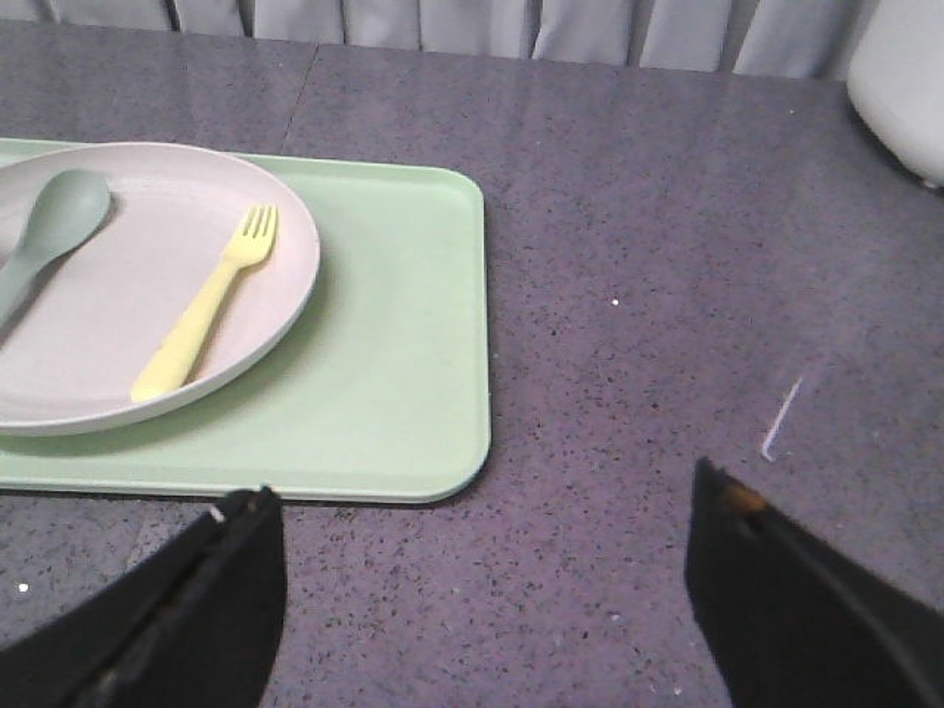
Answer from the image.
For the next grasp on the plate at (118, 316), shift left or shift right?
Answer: left
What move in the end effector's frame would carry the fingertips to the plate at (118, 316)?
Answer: left 0.189 meters, then down 0.055 meters, then forward 0.267 meters
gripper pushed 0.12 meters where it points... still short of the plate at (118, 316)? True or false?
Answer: true
